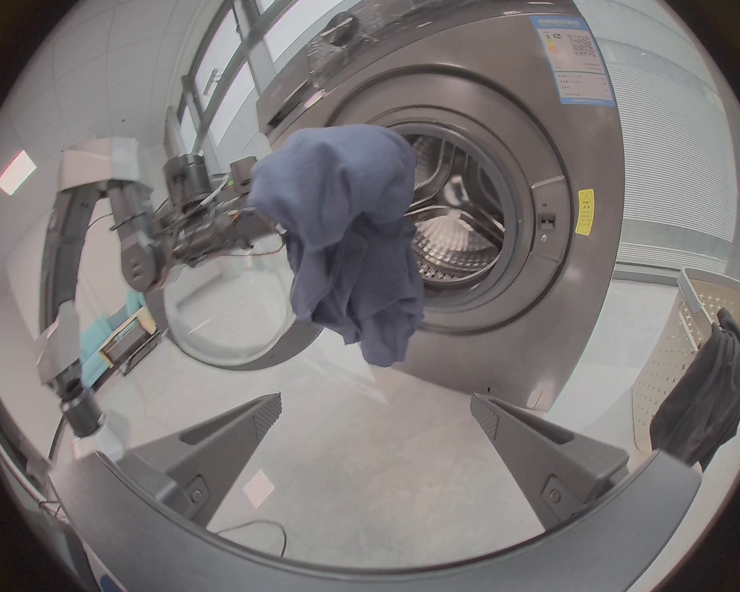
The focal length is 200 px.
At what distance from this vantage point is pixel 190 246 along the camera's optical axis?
0.559 feet

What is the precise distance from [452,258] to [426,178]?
0.830 ft

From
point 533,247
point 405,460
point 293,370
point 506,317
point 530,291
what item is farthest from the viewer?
point 293,370

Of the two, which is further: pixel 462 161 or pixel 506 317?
pixel 462 161

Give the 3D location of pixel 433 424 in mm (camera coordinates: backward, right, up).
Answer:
(-462, 165, -334)

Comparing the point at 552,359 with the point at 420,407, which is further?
the point at 420,407

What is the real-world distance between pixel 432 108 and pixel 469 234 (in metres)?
0.411

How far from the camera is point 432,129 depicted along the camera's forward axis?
204mm

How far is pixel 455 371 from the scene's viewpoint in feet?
1.504

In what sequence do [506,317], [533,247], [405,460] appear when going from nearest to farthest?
1. [533,247]
2. [506,317]
3. [405,460]

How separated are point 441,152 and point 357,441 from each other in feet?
2.608

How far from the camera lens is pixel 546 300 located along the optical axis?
0.239m

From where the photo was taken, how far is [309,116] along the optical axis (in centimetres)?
27.3

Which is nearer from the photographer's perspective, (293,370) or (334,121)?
(334,121)

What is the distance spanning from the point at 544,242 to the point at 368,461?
22.85 inches

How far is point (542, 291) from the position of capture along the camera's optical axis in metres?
0.240

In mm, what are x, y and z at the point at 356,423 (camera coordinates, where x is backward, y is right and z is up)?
(-531, -40, -368)

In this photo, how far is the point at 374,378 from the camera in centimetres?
64.9

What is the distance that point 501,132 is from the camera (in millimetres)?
166

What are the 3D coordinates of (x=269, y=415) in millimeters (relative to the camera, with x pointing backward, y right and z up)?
(-83, -48, -57)

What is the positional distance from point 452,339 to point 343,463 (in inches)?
16.64

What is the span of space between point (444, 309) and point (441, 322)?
1.56 inches

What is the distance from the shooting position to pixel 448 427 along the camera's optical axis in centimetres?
44.3
